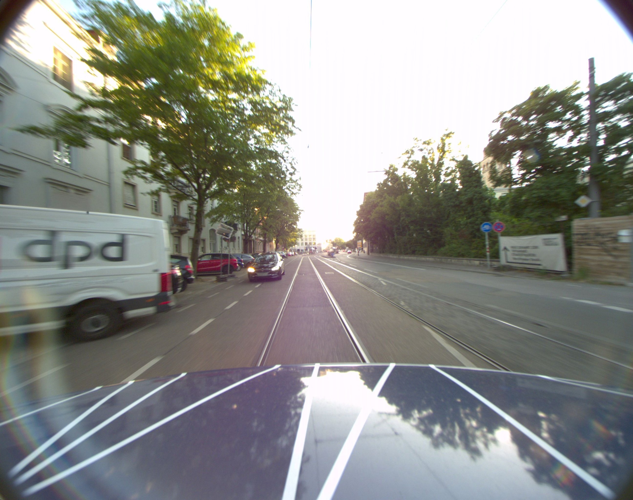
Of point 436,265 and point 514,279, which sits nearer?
point 514,279

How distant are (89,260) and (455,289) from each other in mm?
10945

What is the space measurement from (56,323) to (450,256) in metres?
23.7

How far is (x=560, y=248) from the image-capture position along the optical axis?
33.1 feet

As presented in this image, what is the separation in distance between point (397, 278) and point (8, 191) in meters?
17.0

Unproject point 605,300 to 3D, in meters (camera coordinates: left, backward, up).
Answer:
(-8.38, -6.48, -1.41)

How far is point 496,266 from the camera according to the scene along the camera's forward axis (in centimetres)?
1467

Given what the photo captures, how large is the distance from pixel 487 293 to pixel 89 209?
18867mm

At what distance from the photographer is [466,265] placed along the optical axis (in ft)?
57.7

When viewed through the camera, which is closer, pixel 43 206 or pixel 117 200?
pixel 43 206

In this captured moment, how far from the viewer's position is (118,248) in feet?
15.0

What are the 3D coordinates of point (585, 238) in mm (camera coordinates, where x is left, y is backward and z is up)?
(-11093, -9205, 570)

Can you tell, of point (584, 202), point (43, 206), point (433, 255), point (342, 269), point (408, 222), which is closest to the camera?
point (43, 206)

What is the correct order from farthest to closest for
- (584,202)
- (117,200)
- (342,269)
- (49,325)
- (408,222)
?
(408,222) → (342,269) → (117,200) → (584,202) → (49,325)

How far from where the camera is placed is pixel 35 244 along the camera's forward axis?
155 inches

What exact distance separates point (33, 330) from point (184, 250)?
18.6m

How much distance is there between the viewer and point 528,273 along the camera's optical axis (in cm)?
1179

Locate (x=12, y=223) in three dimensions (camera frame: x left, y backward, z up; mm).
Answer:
(5247, -3821, 499)

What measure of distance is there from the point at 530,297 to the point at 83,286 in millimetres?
11771

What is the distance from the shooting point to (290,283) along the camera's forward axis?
38.9 feet

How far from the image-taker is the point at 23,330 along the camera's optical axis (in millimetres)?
3820

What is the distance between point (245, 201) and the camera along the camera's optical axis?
21.6 meters

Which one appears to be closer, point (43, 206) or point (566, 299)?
point (566, 299)
